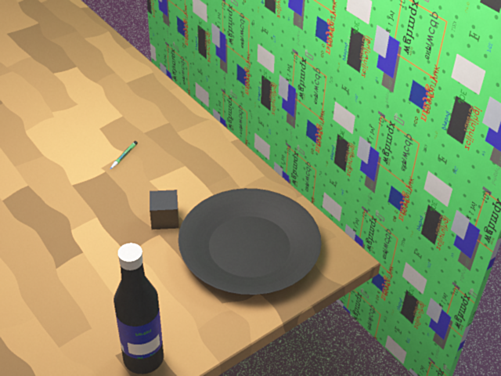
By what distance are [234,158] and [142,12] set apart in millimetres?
1942

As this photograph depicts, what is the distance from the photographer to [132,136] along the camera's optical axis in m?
1.50

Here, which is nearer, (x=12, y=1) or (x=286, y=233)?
(x=286, y=233)

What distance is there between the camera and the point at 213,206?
134.2 cm

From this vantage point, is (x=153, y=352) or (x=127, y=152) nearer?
(x=153, y=352)

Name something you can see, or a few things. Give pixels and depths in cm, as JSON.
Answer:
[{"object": "cube", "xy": [163, 209], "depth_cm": 129.2}, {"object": "pen", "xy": [124, 153], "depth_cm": 144.9}]

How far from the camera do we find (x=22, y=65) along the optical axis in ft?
5.44

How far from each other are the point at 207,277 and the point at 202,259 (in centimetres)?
4.8

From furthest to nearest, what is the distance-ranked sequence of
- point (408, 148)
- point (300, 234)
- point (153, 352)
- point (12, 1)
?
point (12, 1) > point (408, 148) > point (300, 234) > point (153, 352)

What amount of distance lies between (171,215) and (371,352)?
954 mm

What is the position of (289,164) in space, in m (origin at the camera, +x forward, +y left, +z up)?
(2.067, -0.103, 0.062)

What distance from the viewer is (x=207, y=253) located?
1.28 meters

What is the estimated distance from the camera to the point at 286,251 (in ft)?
4.22

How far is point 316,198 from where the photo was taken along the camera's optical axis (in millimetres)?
2025

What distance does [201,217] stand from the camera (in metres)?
1.32

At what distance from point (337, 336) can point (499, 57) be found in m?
0.99

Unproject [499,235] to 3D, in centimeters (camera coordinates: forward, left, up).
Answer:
(152.9, -49.1, -9.3)

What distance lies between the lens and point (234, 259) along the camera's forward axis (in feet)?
4.18
